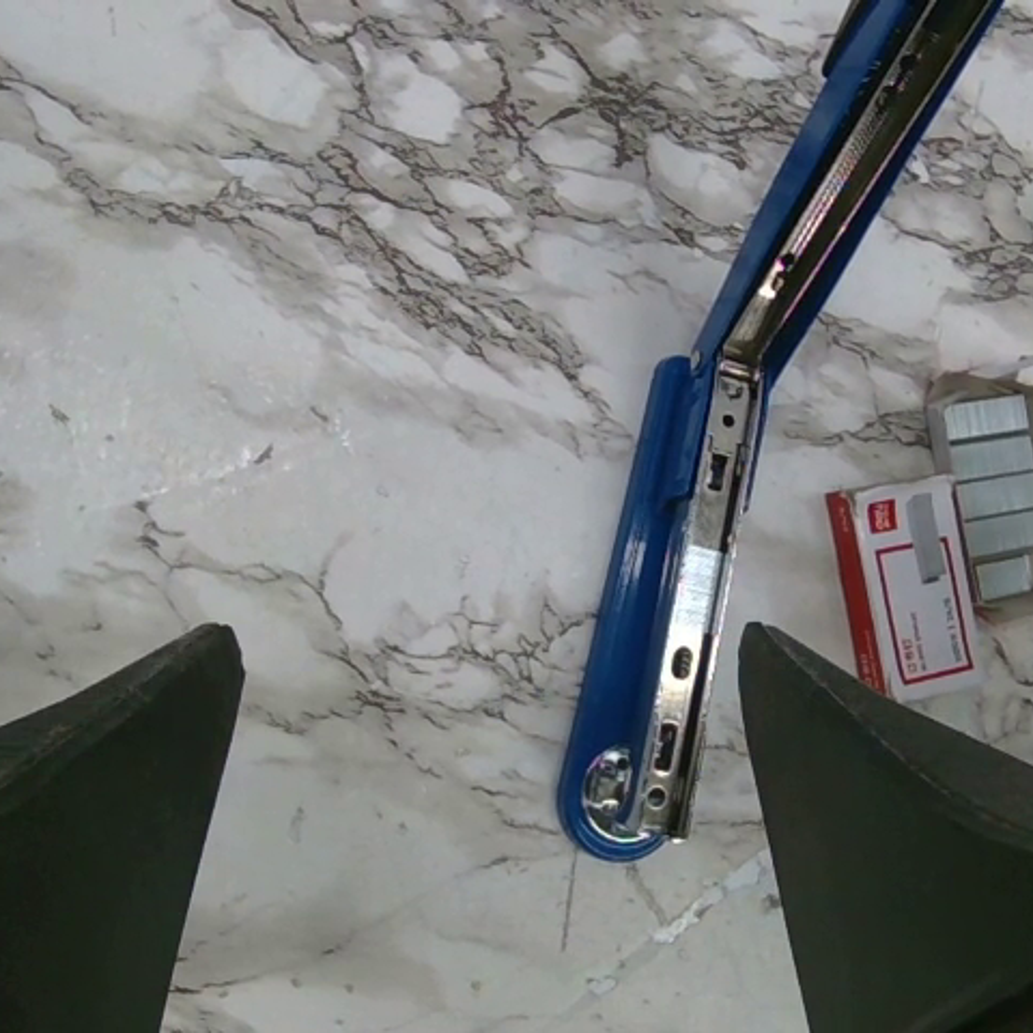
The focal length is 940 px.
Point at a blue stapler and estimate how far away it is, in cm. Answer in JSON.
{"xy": [816, 194], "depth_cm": 23.4}
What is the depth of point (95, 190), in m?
0.26
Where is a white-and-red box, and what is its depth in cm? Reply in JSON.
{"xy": [900, 549], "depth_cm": 29.2}
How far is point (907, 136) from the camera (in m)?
0.22
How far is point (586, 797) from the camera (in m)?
0.27
